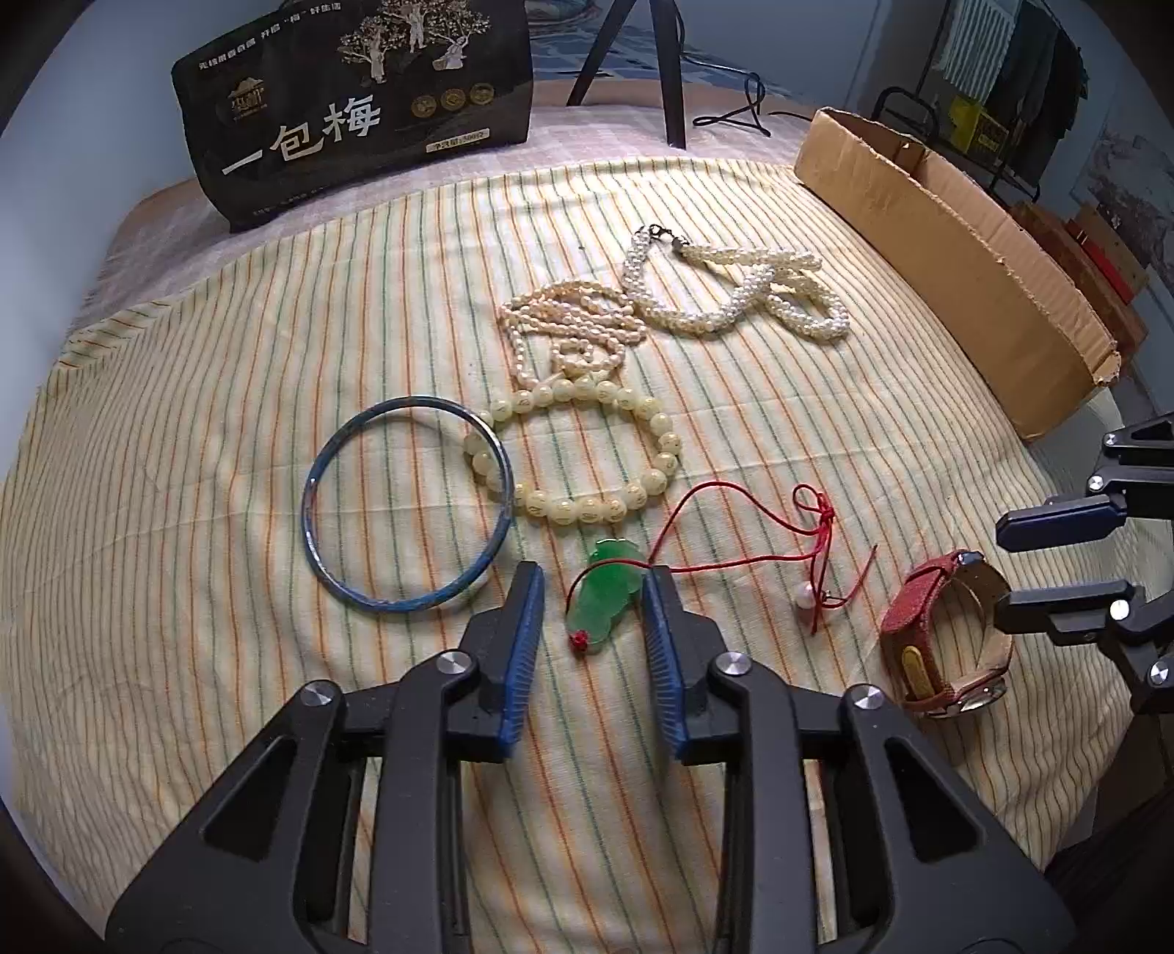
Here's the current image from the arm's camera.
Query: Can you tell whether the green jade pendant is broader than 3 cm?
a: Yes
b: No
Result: b
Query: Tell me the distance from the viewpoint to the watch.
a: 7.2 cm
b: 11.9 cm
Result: b
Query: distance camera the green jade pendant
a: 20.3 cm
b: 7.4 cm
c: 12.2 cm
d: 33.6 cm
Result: c
